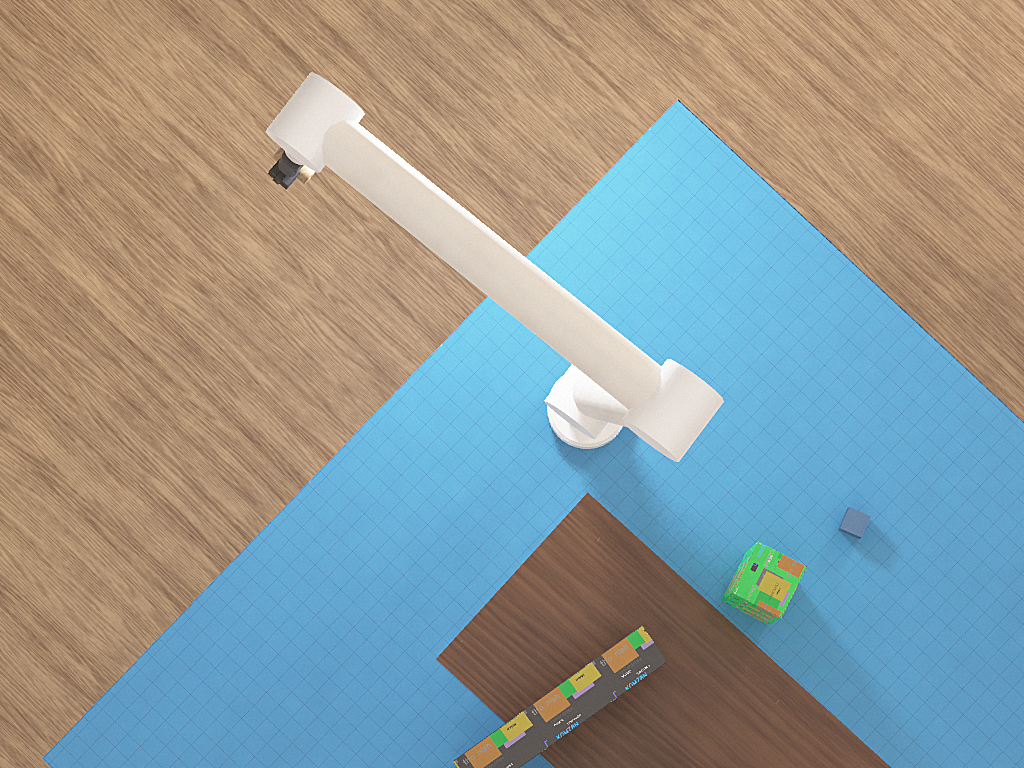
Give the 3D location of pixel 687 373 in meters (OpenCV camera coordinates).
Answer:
(0.195, -0.012, 3.579)

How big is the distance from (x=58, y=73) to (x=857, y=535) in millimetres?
1613

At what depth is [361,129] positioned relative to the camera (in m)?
3.686

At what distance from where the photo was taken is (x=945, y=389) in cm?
420.2

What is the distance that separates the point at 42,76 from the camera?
16.567ft

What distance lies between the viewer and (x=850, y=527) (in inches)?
163.47

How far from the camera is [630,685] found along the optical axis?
13.059 feet

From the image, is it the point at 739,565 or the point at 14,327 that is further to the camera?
the point at 14,327

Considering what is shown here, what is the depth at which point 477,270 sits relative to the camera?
11.928ft

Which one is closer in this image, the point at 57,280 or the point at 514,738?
the point at 514,738

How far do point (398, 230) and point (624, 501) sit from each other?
977 mm

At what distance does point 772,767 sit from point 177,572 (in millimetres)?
1194

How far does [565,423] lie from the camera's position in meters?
4.163

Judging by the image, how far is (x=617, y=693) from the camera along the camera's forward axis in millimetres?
3979

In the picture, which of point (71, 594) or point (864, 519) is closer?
point (864, 519)

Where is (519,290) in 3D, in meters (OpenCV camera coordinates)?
(0.008, -0.105, 3.622)

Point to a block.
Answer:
(854, 523)

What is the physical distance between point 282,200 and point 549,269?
2.996 feet
